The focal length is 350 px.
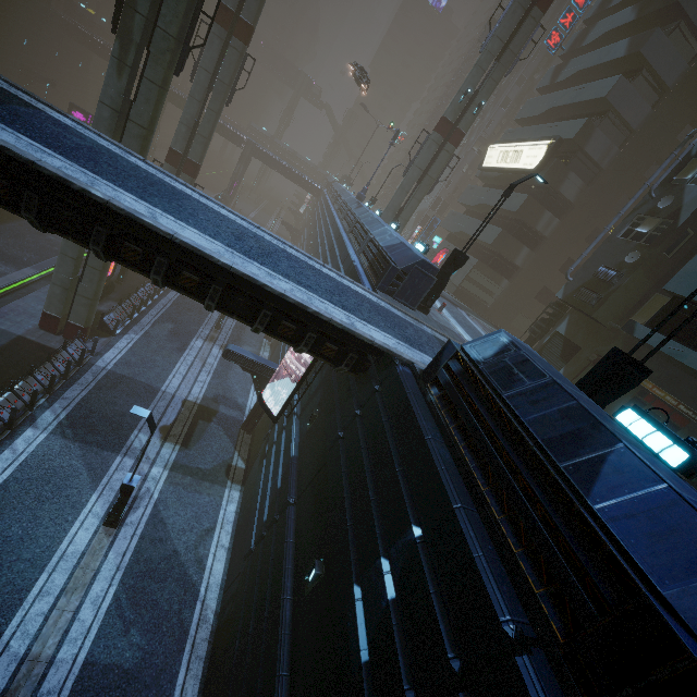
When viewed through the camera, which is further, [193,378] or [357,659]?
[193,378]

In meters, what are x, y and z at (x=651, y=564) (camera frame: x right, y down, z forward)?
(3.11, 2.22, 3.58)

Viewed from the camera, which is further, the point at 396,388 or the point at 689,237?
the point at 689,237

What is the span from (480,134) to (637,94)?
2703cm

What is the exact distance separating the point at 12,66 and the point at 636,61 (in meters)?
65.1

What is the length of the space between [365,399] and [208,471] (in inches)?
467

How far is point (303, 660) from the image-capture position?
7.29 meters

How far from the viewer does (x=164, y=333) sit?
79.9 feet

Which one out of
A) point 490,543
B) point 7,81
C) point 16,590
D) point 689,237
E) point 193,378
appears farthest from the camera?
point 193,378

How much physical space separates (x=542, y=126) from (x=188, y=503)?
38153mm

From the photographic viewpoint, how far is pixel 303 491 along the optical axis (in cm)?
1117

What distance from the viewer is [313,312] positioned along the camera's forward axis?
820 centimetres

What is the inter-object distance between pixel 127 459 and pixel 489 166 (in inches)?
1523

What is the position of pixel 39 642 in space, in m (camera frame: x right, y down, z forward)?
(-8.87, 8.44, 10.02)

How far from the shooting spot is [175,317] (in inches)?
1049

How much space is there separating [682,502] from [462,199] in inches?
1533

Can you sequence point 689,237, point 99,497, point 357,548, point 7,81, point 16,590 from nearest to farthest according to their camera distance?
point 357,548 < point 7,81 < point 16,590 < point 99,497 < point 689,237

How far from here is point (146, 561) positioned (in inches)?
513

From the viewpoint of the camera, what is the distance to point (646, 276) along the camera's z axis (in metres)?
16.7

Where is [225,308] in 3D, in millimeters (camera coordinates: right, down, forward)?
(-3345, -1085, 9516)

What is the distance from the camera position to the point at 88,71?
5506 centimetres

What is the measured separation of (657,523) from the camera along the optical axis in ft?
12.6

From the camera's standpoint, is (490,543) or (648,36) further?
(648,36)
